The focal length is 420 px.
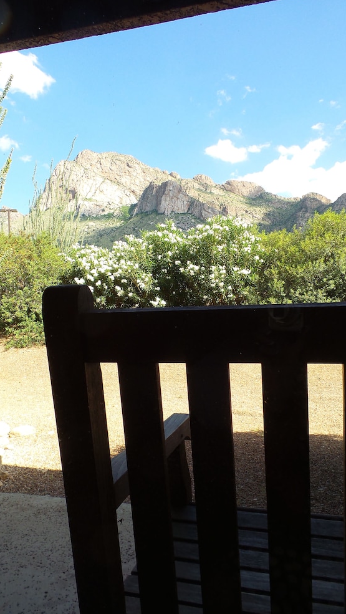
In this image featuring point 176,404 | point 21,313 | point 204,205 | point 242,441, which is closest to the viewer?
point 242,441

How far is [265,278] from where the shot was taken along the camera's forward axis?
810cm

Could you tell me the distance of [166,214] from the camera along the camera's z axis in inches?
1803

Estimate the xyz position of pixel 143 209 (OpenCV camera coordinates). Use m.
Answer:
(-3.72, -12.43, 52.77)

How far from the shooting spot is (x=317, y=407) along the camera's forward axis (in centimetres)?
428

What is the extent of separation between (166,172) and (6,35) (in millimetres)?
66662

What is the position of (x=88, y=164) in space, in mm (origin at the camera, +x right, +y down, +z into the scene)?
(-13730, -23035, 67373)

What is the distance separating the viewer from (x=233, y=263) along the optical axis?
26.5 feet

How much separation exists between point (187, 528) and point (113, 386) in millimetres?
4194

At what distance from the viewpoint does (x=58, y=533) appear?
2.17 metres

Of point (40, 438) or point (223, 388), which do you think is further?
point (40, 438)

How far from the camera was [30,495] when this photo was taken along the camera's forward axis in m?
2.64

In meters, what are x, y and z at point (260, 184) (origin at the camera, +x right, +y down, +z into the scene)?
(13.23, -18.40, 62.56)

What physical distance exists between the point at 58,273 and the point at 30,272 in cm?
55

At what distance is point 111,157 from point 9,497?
2838 inches

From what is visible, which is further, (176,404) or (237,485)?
(176,404)

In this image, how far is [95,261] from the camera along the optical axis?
8095 millimetres

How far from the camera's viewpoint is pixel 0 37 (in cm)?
161

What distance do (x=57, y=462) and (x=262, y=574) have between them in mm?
2477

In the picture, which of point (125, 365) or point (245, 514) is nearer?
point (125, 365)

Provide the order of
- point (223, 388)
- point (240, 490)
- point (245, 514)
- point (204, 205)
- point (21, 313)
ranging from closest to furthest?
point (223, 388), point (245, 514), point (240, 490), point (21, 313), point (204, 205)

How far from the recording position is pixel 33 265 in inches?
329

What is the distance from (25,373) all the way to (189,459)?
12.6 ft
